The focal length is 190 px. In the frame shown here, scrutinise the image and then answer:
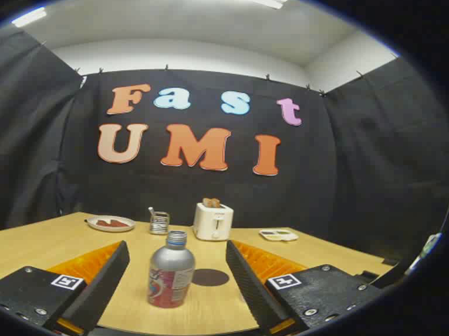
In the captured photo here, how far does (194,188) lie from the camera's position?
862 millimetres

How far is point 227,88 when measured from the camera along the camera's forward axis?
0.968 metres

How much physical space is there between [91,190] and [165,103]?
63.4 centimetres

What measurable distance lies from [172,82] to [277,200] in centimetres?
88.4

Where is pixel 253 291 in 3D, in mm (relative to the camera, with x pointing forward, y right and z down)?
(79, 20, 70)

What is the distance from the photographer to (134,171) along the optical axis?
827mm

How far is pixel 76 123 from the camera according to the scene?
0.776 meters

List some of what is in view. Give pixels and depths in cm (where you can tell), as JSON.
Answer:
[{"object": "plate", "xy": [110, 223]}, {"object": "tabletop", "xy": [39, 246]}, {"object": "white toaster", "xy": [212, 220], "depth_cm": 63.7}, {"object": "dark round coaster", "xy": [210, 277]}, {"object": "small tray", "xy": [278, 235]}, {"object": "metal cup", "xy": [159, 223]}]

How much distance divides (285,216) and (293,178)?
0.218 m

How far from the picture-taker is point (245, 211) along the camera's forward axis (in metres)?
0.886

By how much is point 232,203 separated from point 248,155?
0.270 metres

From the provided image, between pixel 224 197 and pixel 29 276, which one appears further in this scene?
pixel 224 197

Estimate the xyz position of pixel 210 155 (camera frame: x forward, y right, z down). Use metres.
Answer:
(0.894, -0.064, -0.064)

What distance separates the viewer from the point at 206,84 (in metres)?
0.953

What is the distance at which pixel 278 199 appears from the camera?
3.038ft

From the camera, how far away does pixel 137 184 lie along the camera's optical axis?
822 millimetres

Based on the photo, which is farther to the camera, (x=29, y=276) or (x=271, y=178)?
(x=271, y=178)
